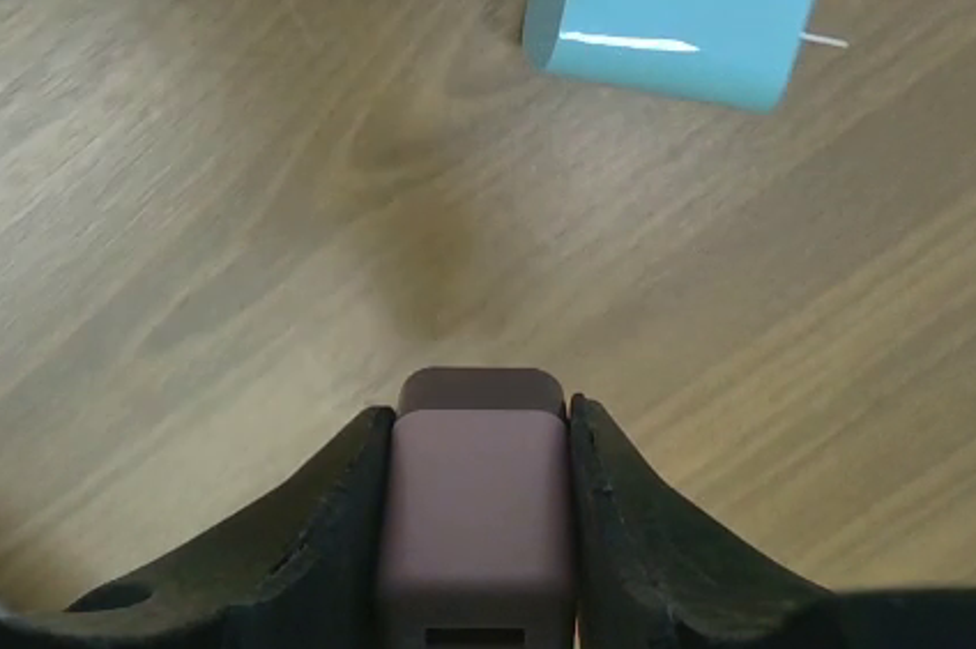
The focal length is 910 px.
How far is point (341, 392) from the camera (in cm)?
19.5
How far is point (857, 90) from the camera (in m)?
0.19
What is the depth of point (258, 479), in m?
0.20
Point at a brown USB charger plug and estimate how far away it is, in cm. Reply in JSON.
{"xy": [477, 578], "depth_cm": 10.9}
